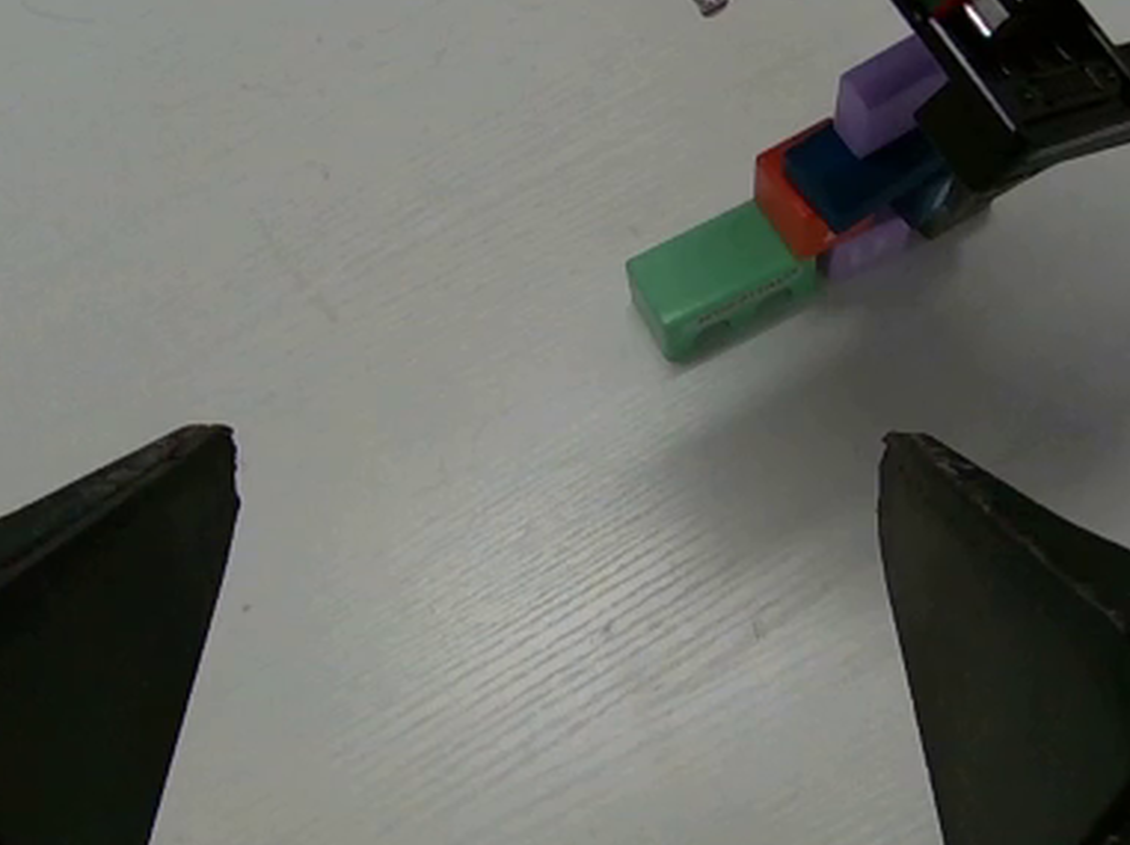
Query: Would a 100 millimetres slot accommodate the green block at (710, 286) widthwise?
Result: yes
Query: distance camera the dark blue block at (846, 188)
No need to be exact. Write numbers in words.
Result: three hundred fifty-four millimetres
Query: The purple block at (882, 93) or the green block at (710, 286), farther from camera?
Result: the green block
